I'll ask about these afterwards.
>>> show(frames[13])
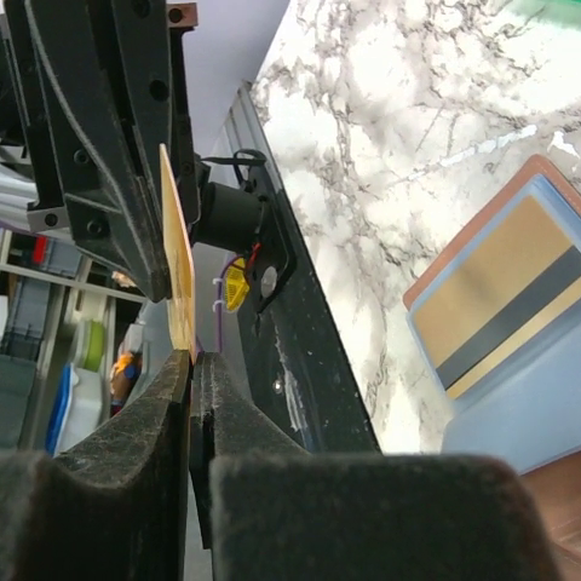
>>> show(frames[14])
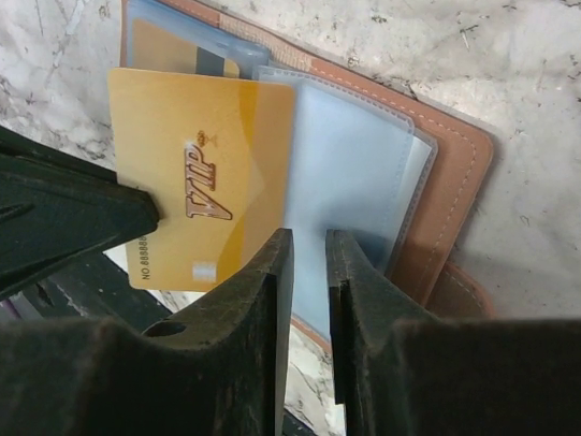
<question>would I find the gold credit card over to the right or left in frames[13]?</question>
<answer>Right</answer>
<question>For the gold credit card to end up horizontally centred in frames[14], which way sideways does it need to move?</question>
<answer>Right</answer>
